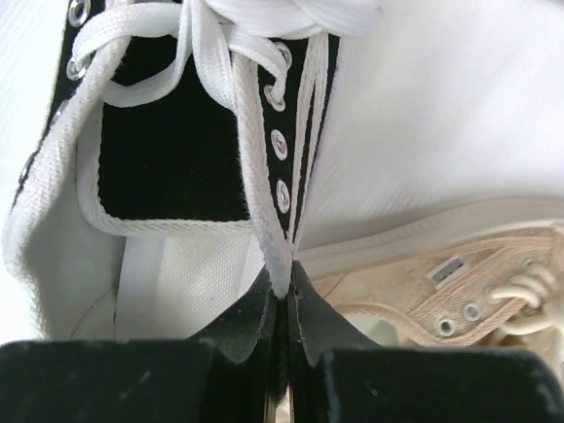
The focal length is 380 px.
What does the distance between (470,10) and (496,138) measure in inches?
3.13

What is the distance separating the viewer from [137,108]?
11.1 centimetres

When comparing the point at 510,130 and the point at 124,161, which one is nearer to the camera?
the point at 124,161

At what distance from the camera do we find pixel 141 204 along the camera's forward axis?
0.12 meters

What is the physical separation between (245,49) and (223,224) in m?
0.05

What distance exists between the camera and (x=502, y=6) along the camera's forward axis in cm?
22.5

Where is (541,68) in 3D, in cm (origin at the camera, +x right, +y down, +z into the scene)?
(16.0, -8.8, 22.9)

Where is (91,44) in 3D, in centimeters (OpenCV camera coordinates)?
(-4.4, -3.9, 9.0)

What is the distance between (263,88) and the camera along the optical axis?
110mm

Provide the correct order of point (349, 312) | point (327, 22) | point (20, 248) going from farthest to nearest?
point (349, 312) > point (327, 22) > point (20, 248)

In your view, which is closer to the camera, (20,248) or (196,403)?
(196,403)

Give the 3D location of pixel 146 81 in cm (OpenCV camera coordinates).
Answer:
(-3.8, -3.6, 10.7)

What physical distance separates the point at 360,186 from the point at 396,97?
60 millimetres

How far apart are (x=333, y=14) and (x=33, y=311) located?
118mm

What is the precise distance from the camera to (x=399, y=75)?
23.6 centimetres

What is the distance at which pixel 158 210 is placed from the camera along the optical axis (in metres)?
0.12

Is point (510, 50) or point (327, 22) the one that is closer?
point (327, 22)

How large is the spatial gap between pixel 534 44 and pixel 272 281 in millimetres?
230

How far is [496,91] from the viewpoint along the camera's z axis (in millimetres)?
233

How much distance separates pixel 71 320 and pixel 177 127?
0.07 meters

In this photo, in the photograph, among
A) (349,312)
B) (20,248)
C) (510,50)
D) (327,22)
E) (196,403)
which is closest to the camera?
(196,403)

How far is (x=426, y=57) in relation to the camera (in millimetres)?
233

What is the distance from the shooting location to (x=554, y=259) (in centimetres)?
19.4
